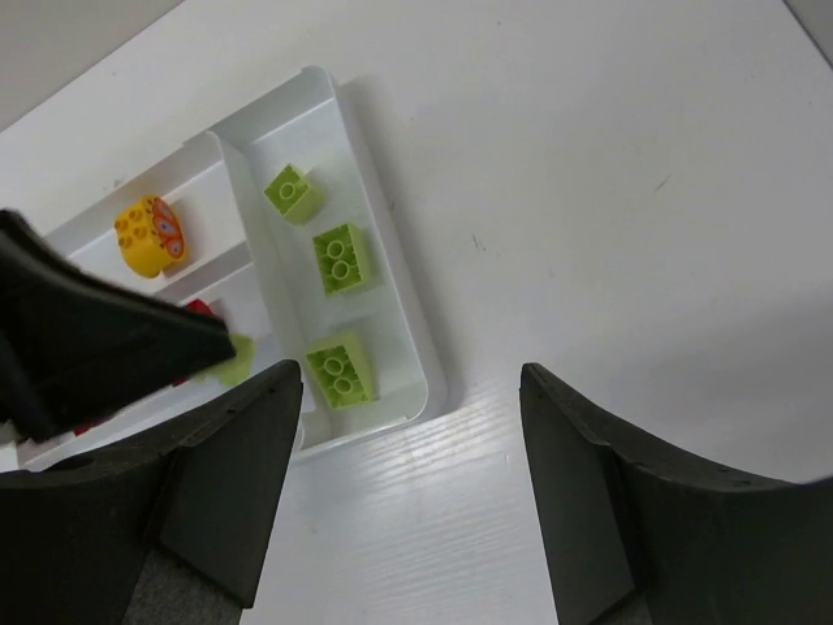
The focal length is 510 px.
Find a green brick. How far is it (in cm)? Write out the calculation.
Position in the image: (336, 358)
Endpoints: (328, 338), (355, 403)
Apparent size = sqrt((355 - 328)^2 + (403 - 338)^2) = 70 px
Real size ≈ 4.9 cm
Distance = focal length * real size / apparent size = 510 * 4.9 / 70 = 35.7 cm
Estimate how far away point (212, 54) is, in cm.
46.1
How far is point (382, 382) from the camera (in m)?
0.357
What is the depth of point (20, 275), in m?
0.201
